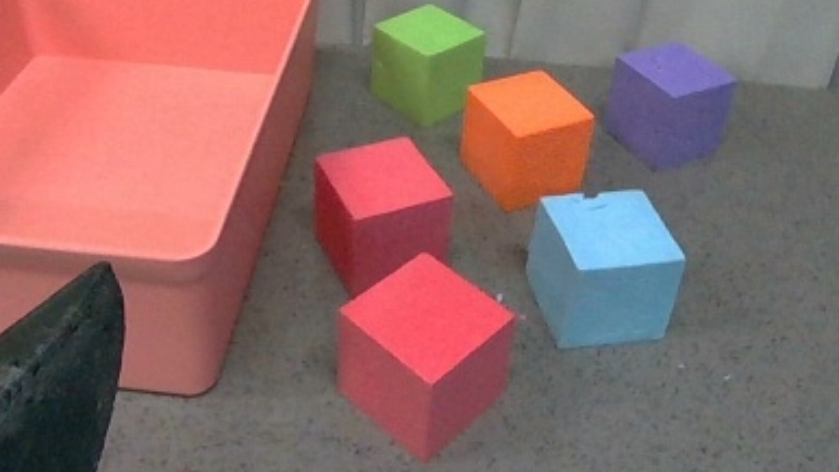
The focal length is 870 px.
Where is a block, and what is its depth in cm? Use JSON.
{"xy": [427, 338], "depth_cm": 39.0}
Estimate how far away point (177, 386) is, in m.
0.422
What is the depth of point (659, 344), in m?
0.472
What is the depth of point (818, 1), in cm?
68.2
